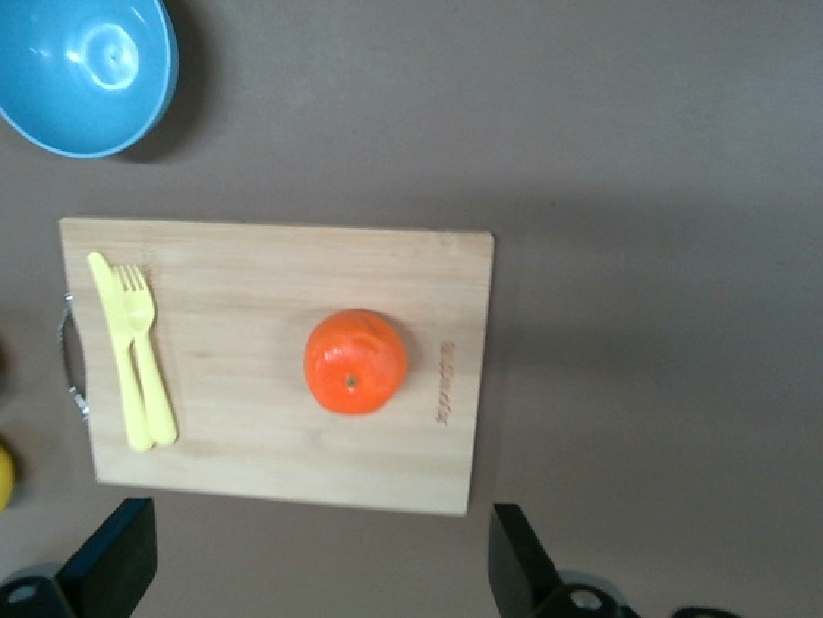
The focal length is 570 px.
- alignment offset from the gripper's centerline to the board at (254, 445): left 7.9 cm, then down 7.3 cm
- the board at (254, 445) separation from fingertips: 33.0 cm
